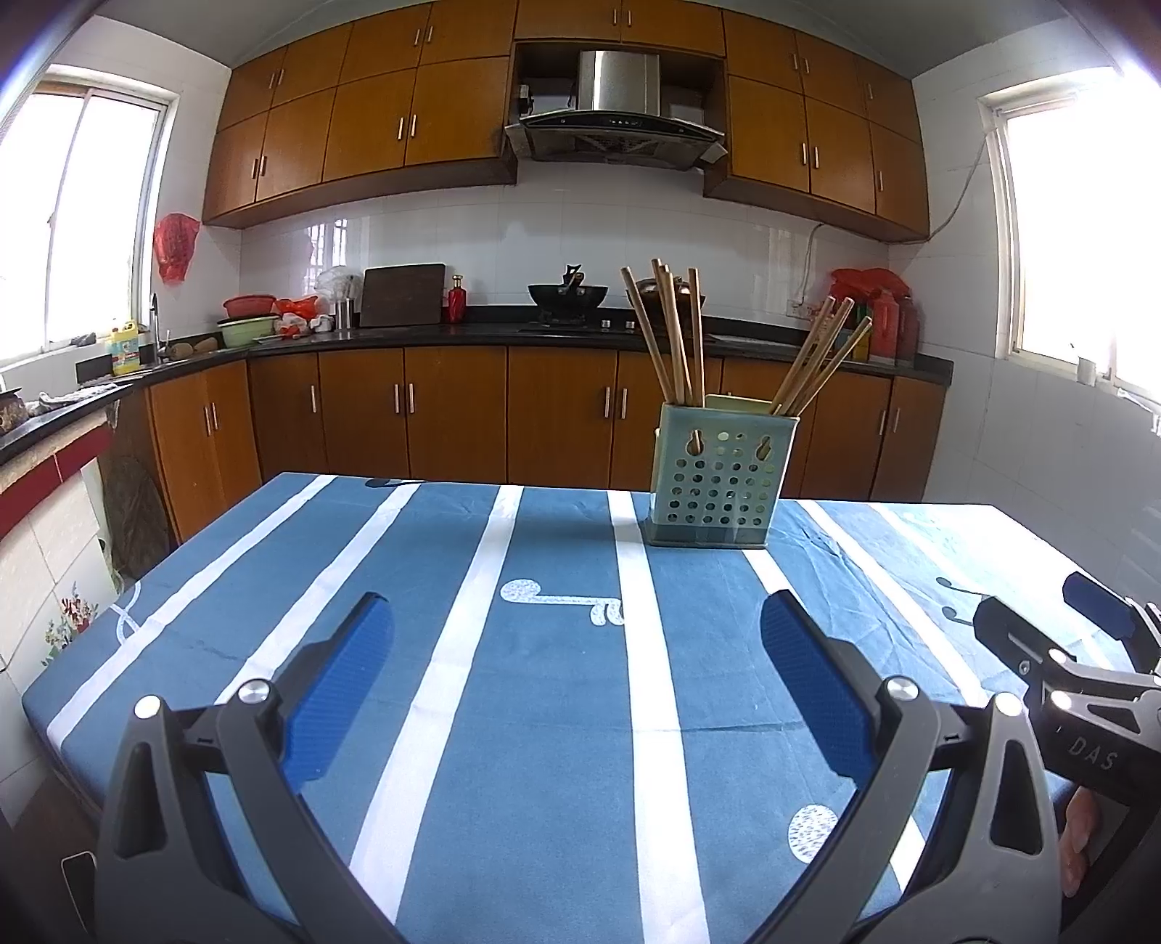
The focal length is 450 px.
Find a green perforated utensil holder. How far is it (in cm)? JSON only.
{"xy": [715, 480], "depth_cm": 41.0}
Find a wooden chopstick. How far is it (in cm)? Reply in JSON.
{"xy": [635, 300], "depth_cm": 34.9}
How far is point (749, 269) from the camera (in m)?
1.880
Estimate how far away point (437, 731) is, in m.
0.213
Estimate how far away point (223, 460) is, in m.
1.341
